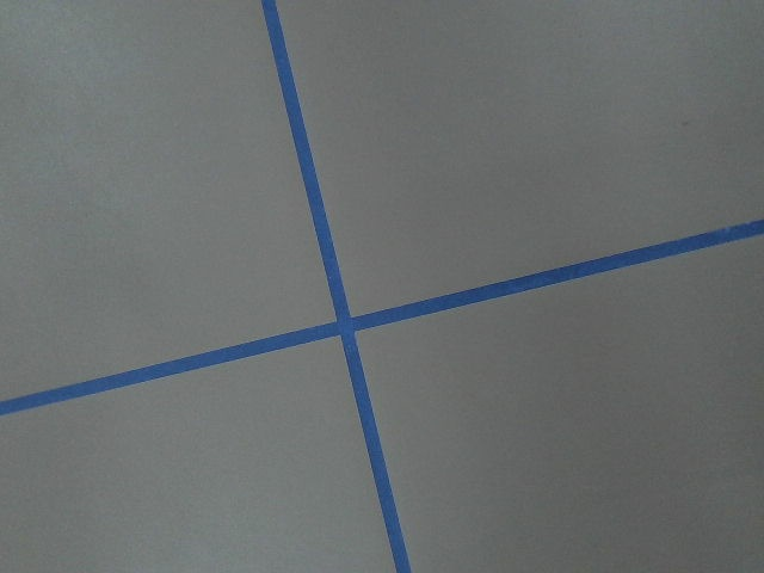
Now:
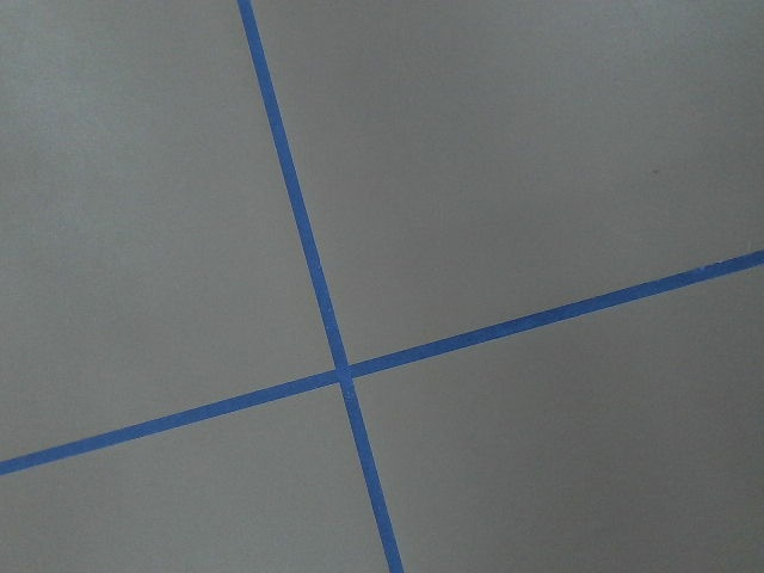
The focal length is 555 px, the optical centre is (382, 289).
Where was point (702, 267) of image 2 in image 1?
[726, 228]
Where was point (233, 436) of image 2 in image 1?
[229, 386]
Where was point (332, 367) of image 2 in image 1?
[333, 319]
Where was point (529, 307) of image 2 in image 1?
[542, 263]
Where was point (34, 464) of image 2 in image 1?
[23, 408]
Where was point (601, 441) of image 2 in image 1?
[609, 404]
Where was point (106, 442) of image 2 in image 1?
[98, 388]
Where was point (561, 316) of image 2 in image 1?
[576, 274]
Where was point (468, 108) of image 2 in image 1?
[488, 48]
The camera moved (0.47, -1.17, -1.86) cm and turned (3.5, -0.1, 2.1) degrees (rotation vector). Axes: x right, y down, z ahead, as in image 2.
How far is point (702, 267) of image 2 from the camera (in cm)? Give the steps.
Match in image 1: (726, 228)
Lens distortion: small
With the camera's turn undone = (726, 228) rotated by (-3.5, 0.1, -2.1) degrees = (724, 250)
Parallax in x = 724 - 702 = 22 px
Pixels from centre = 724 - 382 = 342 px
Depth = (focal length * move right - pixels from centre * move ahead) / parallax = (555 * 0.47 - 342 * (-1.86)) / 22 = (260.85 - (-636.12)) / 22 = 896.97 / 22 = 40.8 cm
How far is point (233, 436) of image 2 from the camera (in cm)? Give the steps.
Match in image 1: (229, 386)
Lens distortion: small
With the camera's turn undone = (229, 386) rotated by (-3.5, 0.1, -2.1) degrees = (232, 427)
Parallax in y = 427 - 436 = -9 px, too small to triangulate
Depth by eye ~ 41.8 cm
